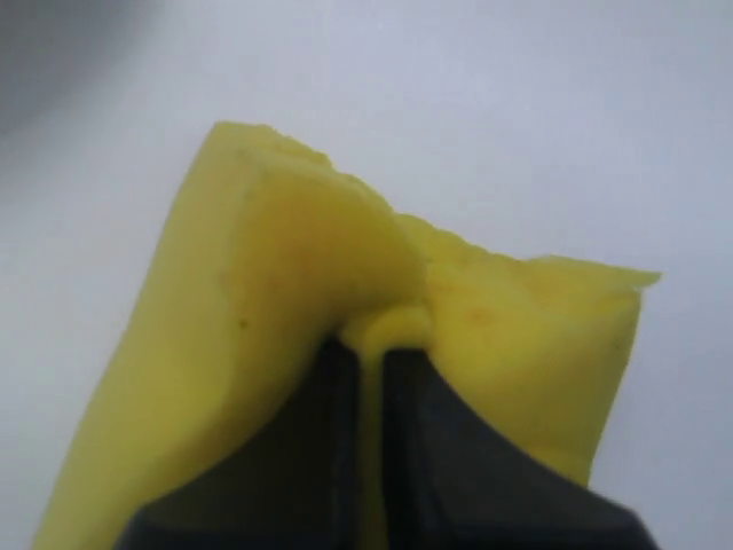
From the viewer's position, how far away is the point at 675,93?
0.549 feet

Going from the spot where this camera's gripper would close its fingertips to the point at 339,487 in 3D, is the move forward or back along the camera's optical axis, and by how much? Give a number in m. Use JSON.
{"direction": "back", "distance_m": 0.058}

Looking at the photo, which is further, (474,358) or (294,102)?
(294,102)

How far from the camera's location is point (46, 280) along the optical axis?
5.53 inches

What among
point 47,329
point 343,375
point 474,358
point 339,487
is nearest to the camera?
point 339,487

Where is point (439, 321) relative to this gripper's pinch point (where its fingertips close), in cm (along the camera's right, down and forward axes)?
(1.4, -1.6, 0.1)

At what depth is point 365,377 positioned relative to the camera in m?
0.11

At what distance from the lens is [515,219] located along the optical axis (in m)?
0.16

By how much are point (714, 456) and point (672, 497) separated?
1.8cm

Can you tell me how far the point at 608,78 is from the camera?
0.16 meters

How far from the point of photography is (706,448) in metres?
0.17

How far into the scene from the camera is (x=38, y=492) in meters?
0.14

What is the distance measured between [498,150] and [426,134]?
0.02 meters

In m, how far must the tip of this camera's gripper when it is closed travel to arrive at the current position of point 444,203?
0.06

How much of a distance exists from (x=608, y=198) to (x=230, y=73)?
11.1cm

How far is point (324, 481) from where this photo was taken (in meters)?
0.06

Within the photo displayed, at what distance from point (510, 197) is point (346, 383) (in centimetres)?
8.8

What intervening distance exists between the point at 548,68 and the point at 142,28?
0.11m

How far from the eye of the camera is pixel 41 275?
0.460 ft

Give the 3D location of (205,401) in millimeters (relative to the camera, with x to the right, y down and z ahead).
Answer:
(-29, 27, 102)

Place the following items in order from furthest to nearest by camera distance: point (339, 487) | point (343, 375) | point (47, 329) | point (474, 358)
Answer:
point (47, 329) > point (474, 358) > point (343, 375) > point (339, 487)

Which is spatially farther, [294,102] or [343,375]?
[294,102]

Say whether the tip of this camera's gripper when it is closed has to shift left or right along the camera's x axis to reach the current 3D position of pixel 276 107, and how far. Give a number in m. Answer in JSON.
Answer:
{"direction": "left", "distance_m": 0.025}

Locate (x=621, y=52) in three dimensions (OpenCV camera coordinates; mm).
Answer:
(74, -57, 164)

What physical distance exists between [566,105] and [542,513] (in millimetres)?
132

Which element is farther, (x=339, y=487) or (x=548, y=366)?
(x=548, y=366)

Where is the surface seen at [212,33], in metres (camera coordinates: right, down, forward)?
(-0.039, -0.056, 0.146)
